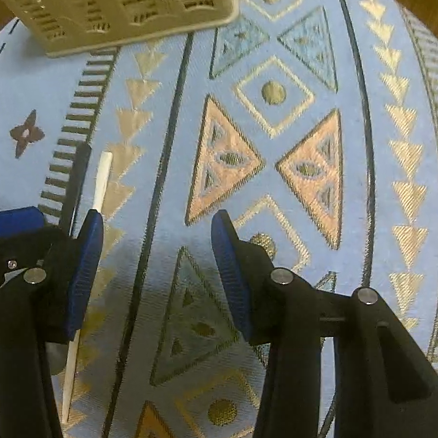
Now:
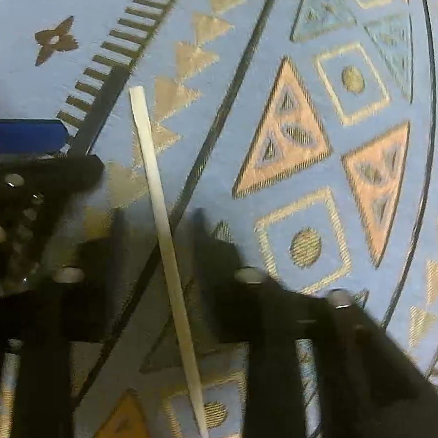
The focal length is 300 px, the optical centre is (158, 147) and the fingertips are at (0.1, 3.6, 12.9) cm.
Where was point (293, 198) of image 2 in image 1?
[238, 213]
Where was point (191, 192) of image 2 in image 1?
[153, 230]
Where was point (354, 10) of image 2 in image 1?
[266, 26]
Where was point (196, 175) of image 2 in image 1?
[154, 216]
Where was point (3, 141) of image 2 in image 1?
out of view
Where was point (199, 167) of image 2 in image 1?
[155, 209]
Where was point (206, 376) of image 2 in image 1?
[207, 378]
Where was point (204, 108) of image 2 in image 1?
[149, 160]
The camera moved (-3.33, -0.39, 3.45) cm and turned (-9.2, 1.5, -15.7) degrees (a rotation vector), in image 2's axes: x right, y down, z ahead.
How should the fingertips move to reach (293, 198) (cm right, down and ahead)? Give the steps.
Same point in image 1: (238, 213)
Lens distortion: too large to triangulate
Estimated depth ≈ 13.6 cm
Right of the camera ≈ 6.6 cm
Down from the camera ≈ 2.5 cm
Offset = (right, down, depth) − fingertips = (6.6, 2.5, 13.6) − (0.1, 3.6, 12.9) = (6.5, -1.1, 0.7) cm
Would the fingertips close on that exact spot? no
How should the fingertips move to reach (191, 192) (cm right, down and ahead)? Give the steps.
Same point in image 1: (153, 230)
Lens distortion: small
Without the rotation = (153, 230) rotated by (9.2, -1.5, 15.7) degrees = (130, 175)
Parallax in x = 130 − 191 = -61 px
Pixels from centre = 130 − 158 = -28 px
Depth = (focal length × move right − pixels from centre × move ahead) ÷ parallax = (300 × (-3.33) − (-28) × 3.45) ÷ (-61) = (-999 − (-96.6)) ÷ (-61) = -902.4 ÷ (-61) = 14.8 cm
Right of the camera = (x − centre x) × depth ÷ focal length = (191 − 158) × 14.8 ÷ 300 = 1.6 cm
Down from the camera = (y − centre y) × depth ÷ focal length = (192 − 147) × 14.8 ÷ 300 = 2.2 cm
Offset = (right, down, depth) − fingertips = (1.6, 2.2, 14.8) − (0.1, 3.6, 12.9) = (1.5, -1.4, 1.9) cm
Would the fingertips close on that exact spot? no
